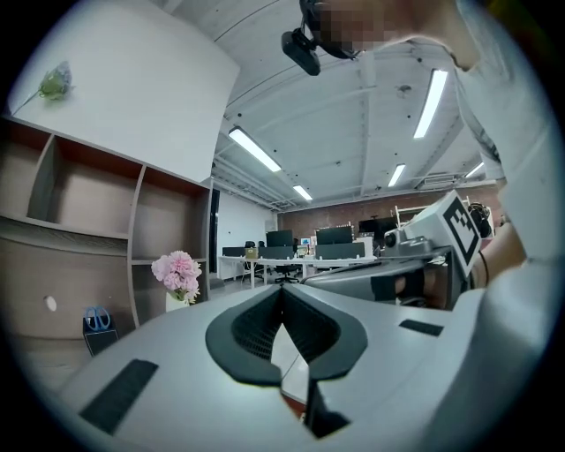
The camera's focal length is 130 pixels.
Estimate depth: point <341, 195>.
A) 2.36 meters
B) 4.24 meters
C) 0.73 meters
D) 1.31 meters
B
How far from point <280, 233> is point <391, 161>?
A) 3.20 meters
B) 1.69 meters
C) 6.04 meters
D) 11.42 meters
A
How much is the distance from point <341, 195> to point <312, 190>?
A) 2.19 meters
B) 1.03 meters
B
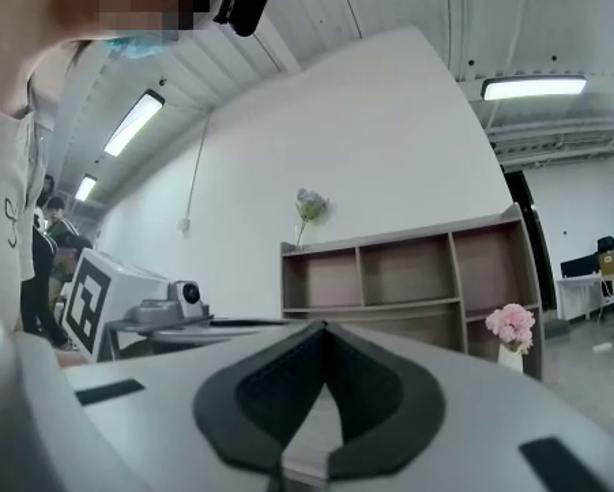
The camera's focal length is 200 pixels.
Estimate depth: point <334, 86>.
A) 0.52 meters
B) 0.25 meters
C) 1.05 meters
C
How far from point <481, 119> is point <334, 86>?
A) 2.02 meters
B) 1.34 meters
A
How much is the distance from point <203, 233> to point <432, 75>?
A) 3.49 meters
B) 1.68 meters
B
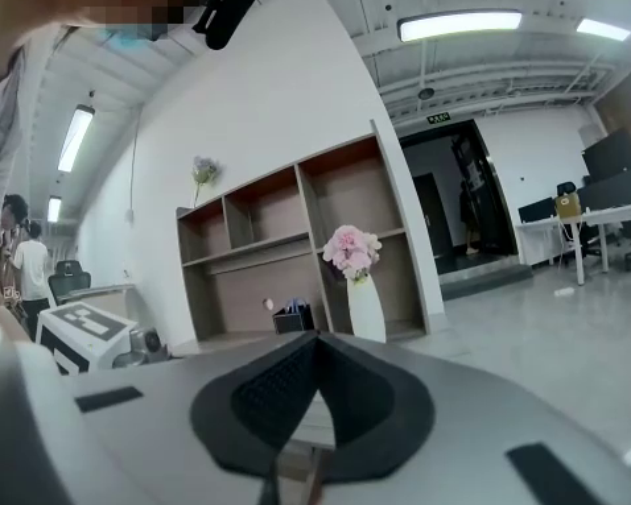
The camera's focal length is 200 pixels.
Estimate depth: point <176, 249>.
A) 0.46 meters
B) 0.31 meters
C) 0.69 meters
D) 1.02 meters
D
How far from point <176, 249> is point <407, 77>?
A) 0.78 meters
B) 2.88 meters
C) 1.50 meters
B
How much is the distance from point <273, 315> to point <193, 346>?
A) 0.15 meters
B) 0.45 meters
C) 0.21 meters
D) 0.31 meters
B
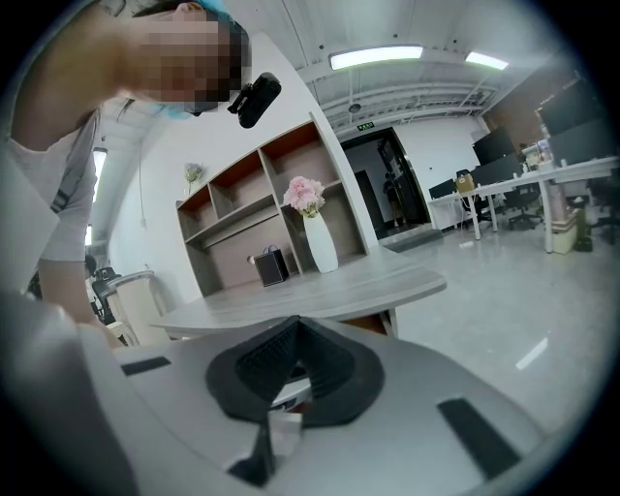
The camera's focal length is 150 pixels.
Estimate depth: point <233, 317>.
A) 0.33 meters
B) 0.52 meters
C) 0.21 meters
A
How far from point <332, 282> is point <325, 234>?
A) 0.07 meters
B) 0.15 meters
B
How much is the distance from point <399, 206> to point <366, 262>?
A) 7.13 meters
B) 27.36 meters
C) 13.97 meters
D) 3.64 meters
D
